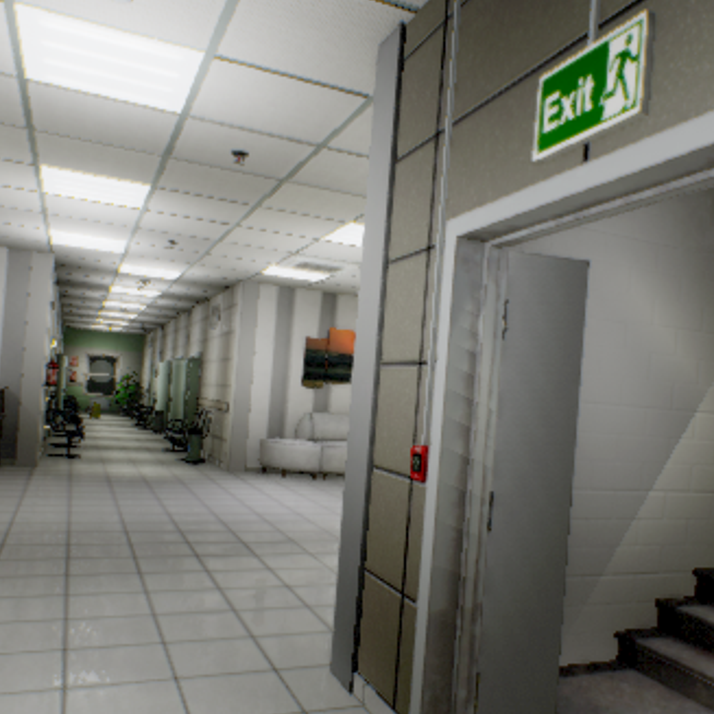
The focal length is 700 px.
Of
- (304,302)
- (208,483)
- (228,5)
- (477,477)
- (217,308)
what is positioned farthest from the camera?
(217,308)

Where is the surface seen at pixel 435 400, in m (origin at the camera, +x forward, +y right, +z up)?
(2.77, 0.32, -0.18)

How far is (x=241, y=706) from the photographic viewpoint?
10.2ft

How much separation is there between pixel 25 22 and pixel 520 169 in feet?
9.67

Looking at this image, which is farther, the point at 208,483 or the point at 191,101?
the point at 208,483

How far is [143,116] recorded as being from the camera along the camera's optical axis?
506 cm

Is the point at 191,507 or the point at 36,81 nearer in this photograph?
the point at 36,81

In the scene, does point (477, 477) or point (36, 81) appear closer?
point (477, 477)

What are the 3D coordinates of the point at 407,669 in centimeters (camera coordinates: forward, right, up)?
(286, 21, -132)

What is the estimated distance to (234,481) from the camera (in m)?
10.8

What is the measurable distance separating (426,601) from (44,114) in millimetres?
4443

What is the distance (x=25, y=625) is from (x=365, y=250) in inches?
113

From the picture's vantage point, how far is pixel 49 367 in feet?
38.5

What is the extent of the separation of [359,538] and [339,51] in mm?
2577

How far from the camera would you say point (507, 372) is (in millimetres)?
2831

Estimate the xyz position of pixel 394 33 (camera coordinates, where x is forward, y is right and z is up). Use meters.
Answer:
(3.58, 0.19, 1.61)

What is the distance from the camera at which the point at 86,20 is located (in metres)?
3.82

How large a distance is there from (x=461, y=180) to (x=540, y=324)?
2.19 feet

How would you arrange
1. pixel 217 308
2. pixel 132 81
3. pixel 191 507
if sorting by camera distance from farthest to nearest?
1. pixel 217 308
2. pixel 191 507
3. pixel 132 81

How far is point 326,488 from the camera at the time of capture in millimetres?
10794

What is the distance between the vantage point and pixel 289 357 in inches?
490

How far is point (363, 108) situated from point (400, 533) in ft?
9.33

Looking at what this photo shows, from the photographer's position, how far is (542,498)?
2838mm
